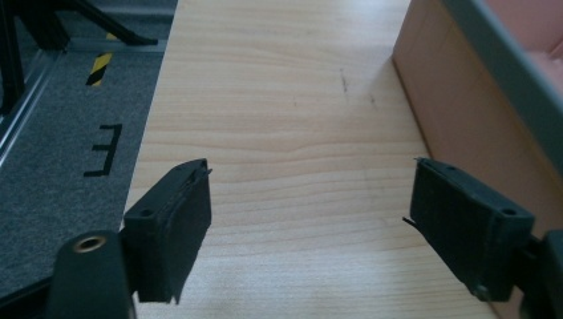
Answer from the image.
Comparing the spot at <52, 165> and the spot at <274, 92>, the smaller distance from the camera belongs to the spot at <274, 92>.
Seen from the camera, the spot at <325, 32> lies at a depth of 284mm.
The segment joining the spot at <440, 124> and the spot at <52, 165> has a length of 1156mm.
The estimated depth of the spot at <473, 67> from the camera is 160mm.
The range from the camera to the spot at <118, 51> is 1286mm.
